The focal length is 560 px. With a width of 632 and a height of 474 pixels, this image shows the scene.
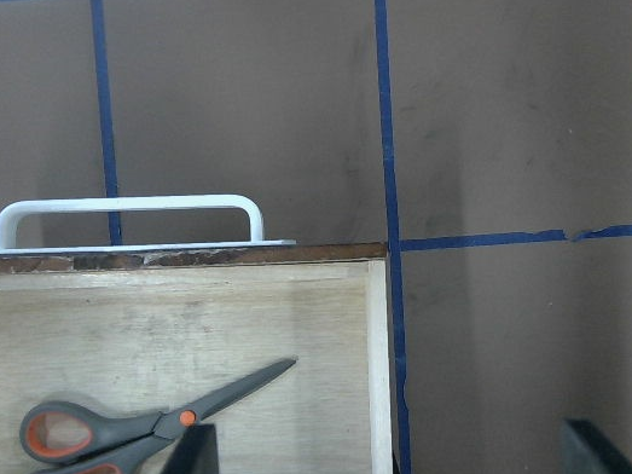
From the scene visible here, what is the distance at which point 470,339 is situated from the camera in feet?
1.652

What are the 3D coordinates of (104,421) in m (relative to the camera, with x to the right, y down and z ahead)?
(-0.142, 0.124, 0.387)

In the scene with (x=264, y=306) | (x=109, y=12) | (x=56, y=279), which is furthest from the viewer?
(x=109, y=12)

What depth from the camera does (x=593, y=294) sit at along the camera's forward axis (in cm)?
49.7

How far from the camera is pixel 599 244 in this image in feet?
1.617

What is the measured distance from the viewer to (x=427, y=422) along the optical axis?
511mm

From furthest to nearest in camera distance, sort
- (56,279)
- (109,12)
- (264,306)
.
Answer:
1. (109,12)
2. (264,306)
3. (56,279)

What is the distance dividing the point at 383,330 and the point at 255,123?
231mm

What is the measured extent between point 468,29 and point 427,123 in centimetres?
8.9

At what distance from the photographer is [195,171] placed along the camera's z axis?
497 mm

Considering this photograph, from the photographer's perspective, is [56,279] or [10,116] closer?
[56,279]

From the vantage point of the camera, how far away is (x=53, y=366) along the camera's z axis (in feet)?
1.299

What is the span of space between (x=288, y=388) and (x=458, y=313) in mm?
188

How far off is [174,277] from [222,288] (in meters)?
0.035

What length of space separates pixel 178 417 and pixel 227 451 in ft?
0.136

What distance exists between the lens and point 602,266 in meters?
0.494

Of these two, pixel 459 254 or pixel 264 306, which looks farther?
pixel 459 254

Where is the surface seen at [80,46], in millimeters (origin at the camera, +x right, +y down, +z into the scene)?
(-203, -164, 489)

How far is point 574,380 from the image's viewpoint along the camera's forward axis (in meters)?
0.504

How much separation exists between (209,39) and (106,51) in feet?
0.292

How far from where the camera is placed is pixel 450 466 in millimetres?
514

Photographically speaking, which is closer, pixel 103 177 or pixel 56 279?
pixel 56 279

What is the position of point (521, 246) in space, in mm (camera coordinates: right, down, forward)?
(185, 8, 495)
